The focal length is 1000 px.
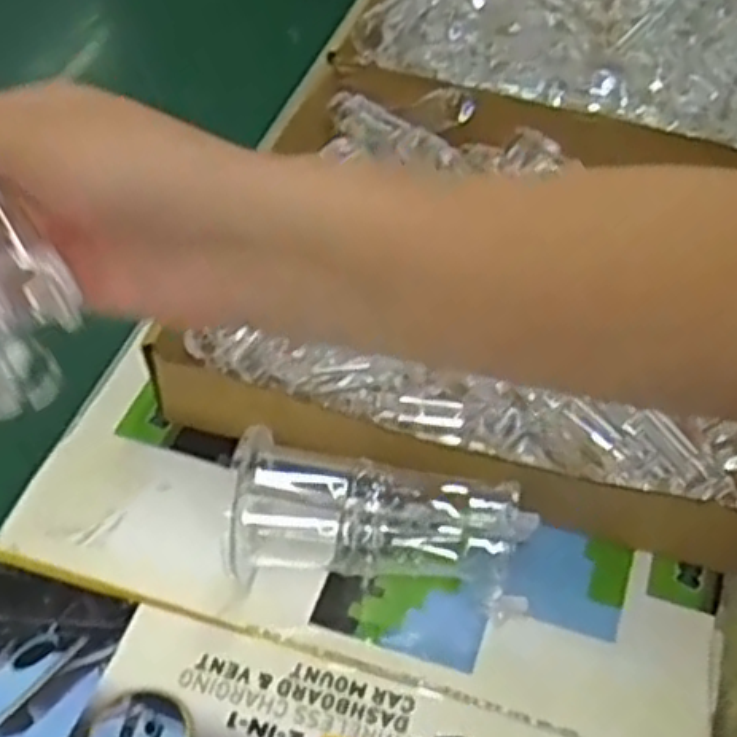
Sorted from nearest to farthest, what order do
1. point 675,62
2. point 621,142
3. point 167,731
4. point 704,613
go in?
point 167,731
point 704,613
point 621,142
point 675,62

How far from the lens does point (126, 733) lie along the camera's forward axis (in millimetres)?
410

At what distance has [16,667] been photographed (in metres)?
0.429

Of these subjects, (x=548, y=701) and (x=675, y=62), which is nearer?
(x=548, y=701)

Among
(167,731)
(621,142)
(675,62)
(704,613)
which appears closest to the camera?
(167,731)

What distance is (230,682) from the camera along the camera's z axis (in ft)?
1.405

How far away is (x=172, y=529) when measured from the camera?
18.89 inches

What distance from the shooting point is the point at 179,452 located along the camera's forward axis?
0.508m

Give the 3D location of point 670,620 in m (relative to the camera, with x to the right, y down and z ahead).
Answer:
(0.141, 0.117, 0.455)

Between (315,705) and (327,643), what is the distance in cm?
2.9

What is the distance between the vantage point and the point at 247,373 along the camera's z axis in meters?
0.490

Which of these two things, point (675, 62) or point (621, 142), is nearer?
point (621, 142)

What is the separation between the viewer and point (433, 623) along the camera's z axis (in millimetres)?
452

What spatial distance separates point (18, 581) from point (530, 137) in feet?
1.279

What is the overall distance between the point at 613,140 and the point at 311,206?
14.54 inches

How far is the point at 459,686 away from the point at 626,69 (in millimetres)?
466

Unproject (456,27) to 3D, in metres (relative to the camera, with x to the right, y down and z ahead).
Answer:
(0.061, -0.234, 0.719)

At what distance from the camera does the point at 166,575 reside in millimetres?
464

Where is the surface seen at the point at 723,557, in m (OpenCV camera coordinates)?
(0.166, 0.089, 0.459)

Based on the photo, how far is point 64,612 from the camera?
1.472ft

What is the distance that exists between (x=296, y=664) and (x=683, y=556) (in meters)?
0.190
